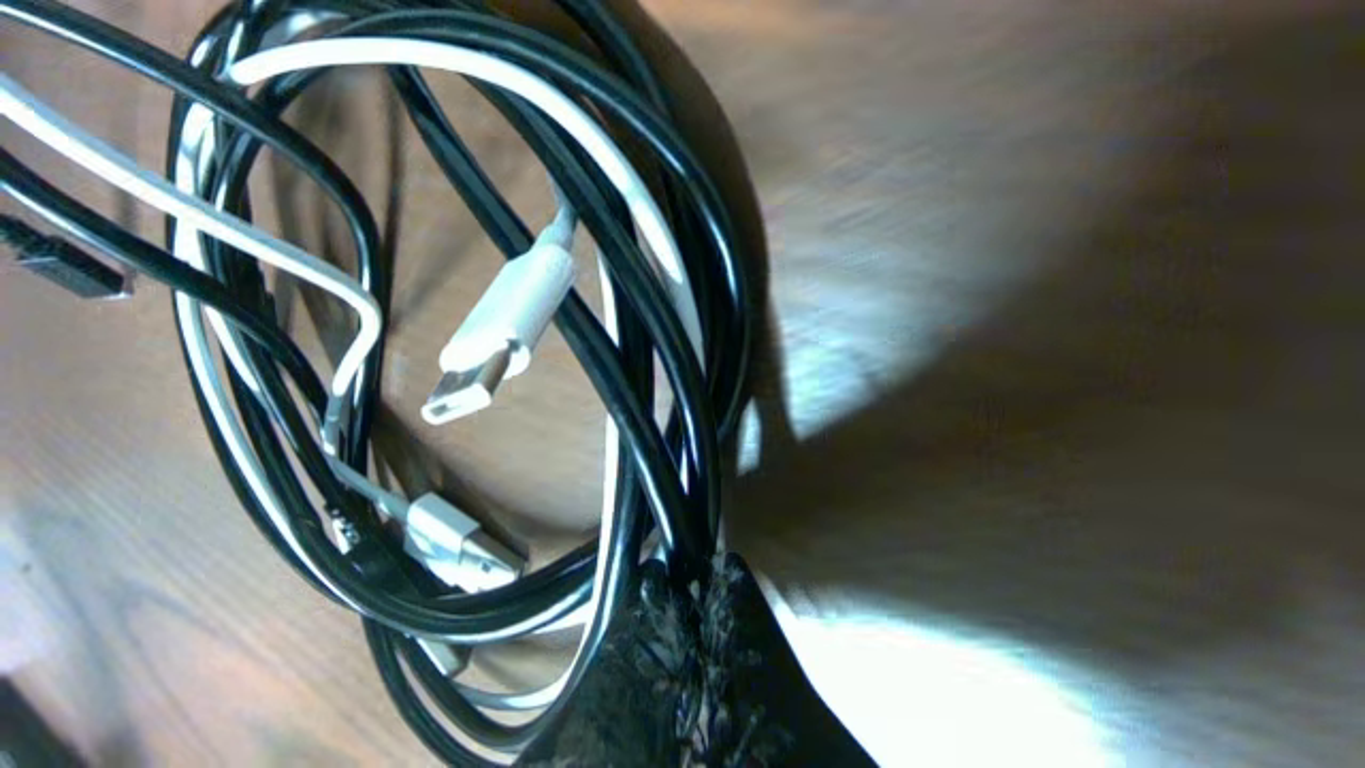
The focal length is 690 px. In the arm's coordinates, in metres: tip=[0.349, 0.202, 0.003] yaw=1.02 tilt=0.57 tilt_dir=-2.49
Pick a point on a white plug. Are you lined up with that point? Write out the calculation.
White plug: pixel (485, 355)
Spot straight below the gripper: (724, 588)
Offset right in the image ≈ -0.024 m
Offset up in the image ≈ 0.038 m
Image right, in the arm's axes = (cos(yaw), sin(yaw)) = (cos(1.02), sin(1.02)) = (0.523, 0.852)
Image up, in the arm's axes = (-sin(yaw), cos(yaw)) = (-0.852, 0.523)
Move = offset right × image right + offset up × image up = -0.024 × (0.523, 0.852) + 0.038 × (-0.852, 0.523) = (-0.045, -0.001) m
Goal = tip + move = (0.349, 0.202) + (-0.045, -0.001) = (0.304, 0.201) m
Length of the move = √((-0.045)² + (-0.001)²) = 0.045 m
Lined up (within 0.02 m)? 0.045 ≥ 0.02, so no
